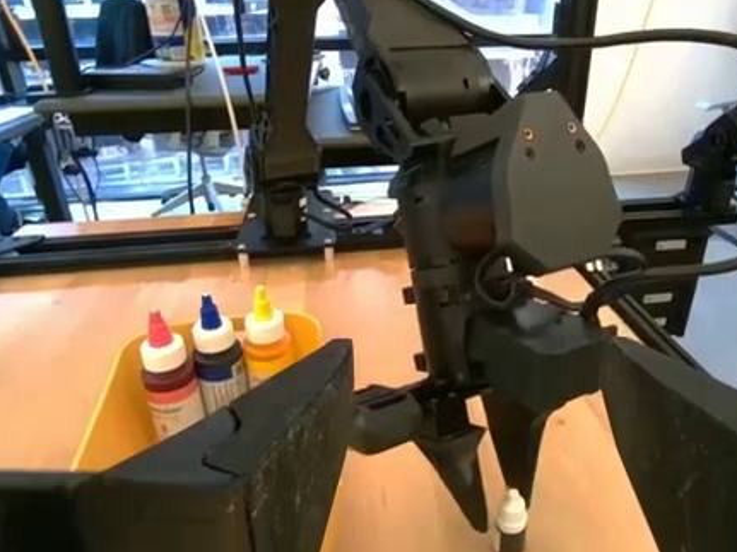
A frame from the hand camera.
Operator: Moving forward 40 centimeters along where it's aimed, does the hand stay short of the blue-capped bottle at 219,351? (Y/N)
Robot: N
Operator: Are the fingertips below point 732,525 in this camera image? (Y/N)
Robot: N
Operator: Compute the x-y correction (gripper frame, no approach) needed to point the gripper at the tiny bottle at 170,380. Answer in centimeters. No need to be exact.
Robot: 17 centimeters left, 14 centimeters down
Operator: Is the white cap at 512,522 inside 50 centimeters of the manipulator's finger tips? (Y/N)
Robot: Y
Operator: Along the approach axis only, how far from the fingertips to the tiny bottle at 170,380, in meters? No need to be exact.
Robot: 0.22 meters
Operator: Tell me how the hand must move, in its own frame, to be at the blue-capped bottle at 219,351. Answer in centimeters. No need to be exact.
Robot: 14 centimeters left, 13 centimeters down, 24 centimeters forward
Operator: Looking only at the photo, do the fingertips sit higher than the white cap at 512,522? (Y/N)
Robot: Y
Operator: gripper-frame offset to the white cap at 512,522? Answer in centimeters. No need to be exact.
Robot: 5 centimeters right, 20 centimeters down, 16 centimeters forward
